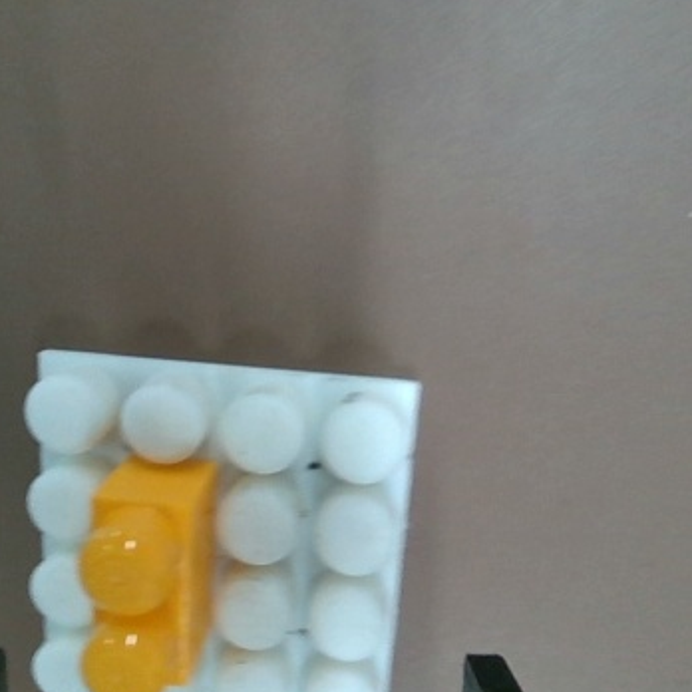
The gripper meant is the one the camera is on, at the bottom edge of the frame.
[INFO] fingertip distance (the yellow block): 5.5 centimeters
